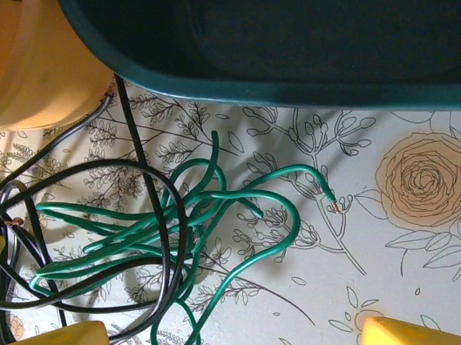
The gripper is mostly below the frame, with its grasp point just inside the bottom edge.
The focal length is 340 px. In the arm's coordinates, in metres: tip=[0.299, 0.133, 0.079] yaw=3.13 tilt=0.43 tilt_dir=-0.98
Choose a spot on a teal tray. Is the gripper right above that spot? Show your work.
Teal tray: at (347, 52)
Where the gripper would land: (269, 271)
Error right in the picture ≈ 0.033 m
Error up in the picture ≈ 0.093 m
Picture right, in the arm's axes = (cos(yaw), sin(yaw)) = (cos(3.13), sin(3.13)) = (-1.000, 0.012)
Picture up, in the arm's axes = (-sin(yaw), cos(yaw)) = (-0.012, -1.000)
Move = error right × picture right + error up × picture up = 0.033 × (-1.000, 0.012) + 0.093 × (-0.012, -1.000) = (-0.034, -0.093) m
Goal = tip + move = (0.299, 0.133) + (-0.034, -0.093) = (0.265, 0.040) m
Distance to move = √((-0.034)² + (-0.093)²) = 0.099 m
Lined up (within 0.02 m)? 0.099 ≥ 0.02, so no
